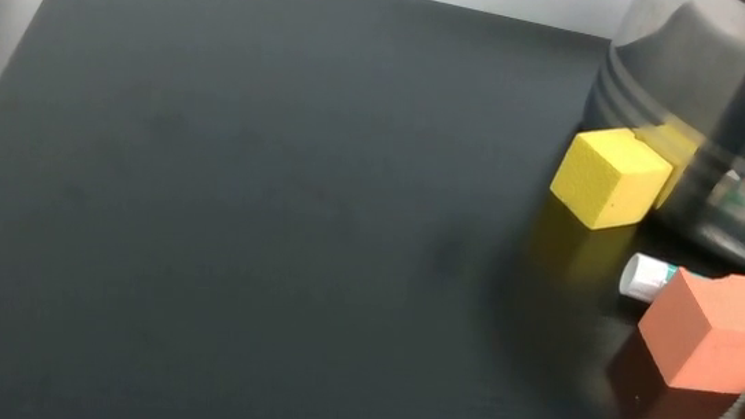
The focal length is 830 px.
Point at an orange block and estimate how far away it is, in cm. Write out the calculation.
Pixel: (692, 327)
Edge pixels: (692, 275), (692, 388)
Size in the image = 388 - 275 = 113 px
Actual size ≈ 4.6 cm
Depth = focal length * actual size / size in the image = 830 * 4.6 / 113 = 33.8 cm
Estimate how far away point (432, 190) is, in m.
0.42
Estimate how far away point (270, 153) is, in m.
0.41
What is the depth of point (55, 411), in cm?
26.5
